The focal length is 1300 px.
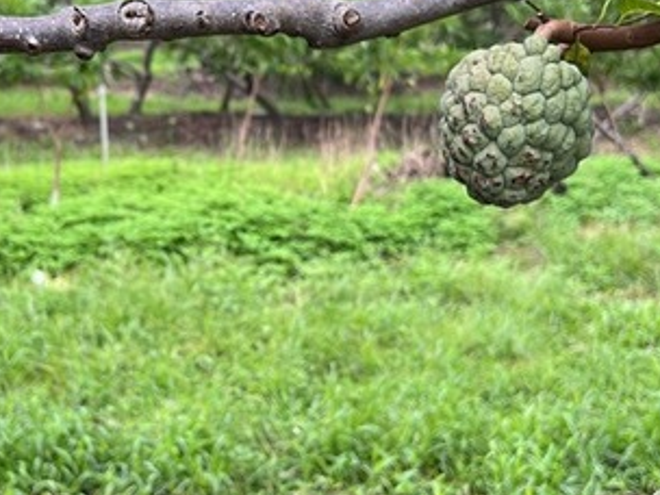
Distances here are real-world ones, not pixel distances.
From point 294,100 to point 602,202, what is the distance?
4.66m

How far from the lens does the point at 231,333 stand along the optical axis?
407cm

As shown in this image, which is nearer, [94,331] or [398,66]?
[94,331]

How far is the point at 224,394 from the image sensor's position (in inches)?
138

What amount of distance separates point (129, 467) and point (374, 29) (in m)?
2.34

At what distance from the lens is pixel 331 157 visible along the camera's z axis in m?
7.06

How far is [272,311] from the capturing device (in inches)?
168

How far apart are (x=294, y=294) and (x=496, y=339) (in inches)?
36.0

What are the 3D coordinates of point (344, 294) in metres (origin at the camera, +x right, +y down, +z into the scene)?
(0.05, 0.16, 4.60)

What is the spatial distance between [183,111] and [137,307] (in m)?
5.76

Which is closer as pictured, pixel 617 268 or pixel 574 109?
pixel 574 109

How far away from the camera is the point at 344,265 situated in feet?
16.6

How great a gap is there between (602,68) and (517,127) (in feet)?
21.4

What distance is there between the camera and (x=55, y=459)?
3.03m

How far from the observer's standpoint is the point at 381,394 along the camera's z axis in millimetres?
3478

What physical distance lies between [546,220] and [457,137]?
5036 mm

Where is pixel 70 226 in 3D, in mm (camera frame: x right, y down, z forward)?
(-1114, -87, 5526)

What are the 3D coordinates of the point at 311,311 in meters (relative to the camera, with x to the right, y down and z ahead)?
(-0.06, 0.21, 4.30)

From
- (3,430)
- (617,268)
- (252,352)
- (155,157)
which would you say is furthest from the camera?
(155,157)

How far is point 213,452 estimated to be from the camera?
3.04 m

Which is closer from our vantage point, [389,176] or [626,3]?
[626,3]

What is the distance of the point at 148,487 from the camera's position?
2.85m

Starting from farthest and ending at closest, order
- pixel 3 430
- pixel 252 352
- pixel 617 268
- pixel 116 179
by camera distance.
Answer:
pixel 116 179 → pixel 617 268 → pixel 252 352 → pixel 3 430
